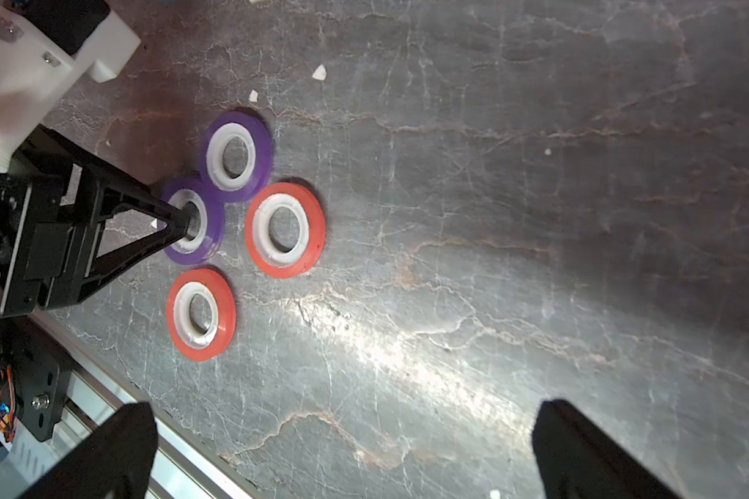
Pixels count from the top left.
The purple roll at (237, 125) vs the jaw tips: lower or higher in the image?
Higher
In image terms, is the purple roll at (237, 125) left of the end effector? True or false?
True
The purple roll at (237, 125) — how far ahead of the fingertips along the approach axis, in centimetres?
18.3 centimetres
